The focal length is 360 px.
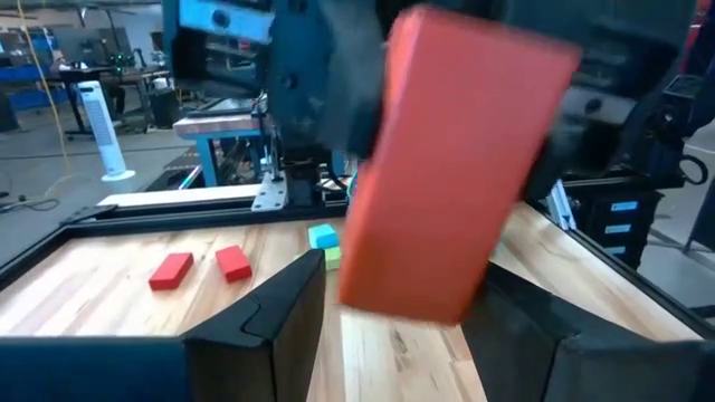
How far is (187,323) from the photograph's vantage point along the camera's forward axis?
367mm

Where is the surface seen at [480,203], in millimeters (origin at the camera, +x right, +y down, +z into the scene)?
(26, 0, 79)

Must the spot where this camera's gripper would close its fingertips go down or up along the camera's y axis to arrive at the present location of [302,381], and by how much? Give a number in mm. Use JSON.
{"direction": "down", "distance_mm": 20}

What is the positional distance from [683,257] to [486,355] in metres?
2.460

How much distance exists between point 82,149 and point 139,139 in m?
0.686

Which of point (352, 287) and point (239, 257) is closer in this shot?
point (352, 287)

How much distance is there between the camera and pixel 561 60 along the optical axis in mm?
69

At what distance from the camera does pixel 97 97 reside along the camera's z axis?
10.844 feet

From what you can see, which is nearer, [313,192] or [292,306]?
[292,306]

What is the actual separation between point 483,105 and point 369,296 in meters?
0.051

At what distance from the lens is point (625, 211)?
60.9cm

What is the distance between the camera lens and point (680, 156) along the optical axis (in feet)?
1.952

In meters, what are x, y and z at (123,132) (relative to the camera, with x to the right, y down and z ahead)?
(-3.372, -1.026, 5.119)

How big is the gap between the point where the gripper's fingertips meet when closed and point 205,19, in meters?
0.103

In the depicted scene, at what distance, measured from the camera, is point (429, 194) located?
7.8 centimetres

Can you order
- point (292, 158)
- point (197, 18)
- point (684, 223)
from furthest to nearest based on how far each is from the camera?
point (684, 223)
point (292, 158)
point (197, 18)

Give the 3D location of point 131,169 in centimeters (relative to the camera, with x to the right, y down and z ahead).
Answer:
(-241.6, -37.1, 379.7)

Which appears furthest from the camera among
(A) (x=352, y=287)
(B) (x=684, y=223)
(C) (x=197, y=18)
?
(B) (x=684, y=223)

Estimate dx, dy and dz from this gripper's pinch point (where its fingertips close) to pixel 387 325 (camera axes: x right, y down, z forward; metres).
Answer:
(0.016, 0.098, 0.240)

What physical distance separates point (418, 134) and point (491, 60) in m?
0.020

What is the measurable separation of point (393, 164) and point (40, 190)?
4.367 m

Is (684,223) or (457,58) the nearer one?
(457,58)

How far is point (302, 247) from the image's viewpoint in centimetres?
49.6

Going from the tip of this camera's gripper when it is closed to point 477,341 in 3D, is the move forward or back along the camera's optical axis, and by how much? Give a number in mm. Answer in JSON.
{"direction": "back", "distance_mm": 21}

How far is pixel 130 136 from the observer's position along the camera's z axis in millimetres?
5183

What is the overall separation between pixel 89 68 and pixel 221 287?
5.382m

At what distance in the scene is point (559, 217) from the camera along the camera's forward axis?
512 millimetres
